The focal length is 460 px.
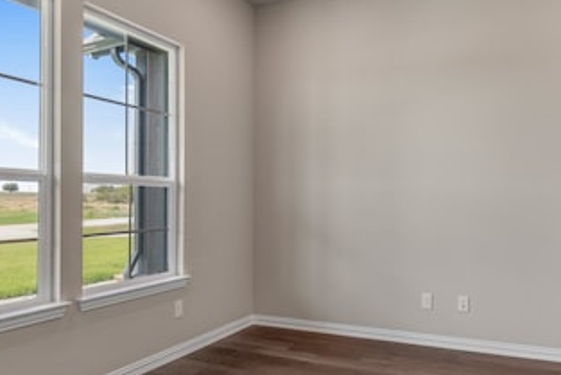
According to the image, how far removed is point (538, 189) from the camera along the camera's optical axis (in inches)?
120

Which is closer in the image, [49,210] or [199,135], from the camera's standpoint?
[49,210]

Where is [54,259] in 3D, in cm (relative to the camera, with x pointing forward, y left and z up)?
(259, 120, -39)

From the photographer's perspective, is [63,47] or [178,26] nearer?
[63,47]

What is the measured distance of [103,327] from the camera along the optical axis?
9.21ft

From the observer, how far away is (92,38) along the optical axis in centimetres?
292

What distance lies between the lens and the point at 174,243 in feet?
11.3

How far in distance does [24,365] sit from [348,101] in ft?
9.26

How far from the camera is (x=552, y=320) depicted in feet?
9.83

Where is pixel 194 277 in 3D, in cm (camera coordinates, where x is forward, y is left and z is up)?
(351, 63, -68)

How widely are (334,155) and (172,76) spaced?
4.60ft

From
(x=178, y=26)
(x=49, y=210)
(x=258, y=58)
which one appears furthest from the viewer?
(x=258, y=58)

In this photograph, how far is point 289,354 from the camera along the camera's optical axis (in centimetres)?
330

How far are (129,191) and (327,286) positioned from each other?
1.75 m

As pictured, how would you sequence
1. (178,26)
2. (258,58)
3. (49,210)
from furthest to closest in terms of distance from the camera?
(258,58) → (178,26) → (49,210)

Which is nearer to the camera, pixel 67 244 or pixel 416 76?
pixel 67 244

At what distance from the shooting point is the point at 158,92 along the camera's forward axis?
341cm

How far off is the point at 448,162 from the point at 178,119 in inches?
80.7

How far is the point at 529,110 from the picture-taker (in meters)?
3.10

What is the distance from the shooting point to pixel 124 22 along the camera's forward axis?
3.02m

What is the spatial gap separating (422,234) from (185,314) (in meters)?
1.88

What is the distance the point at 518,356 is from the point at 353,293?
1.30 meters

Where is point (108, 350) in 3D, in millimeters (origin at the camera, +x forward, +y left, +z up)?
(2834, 1015, -988)
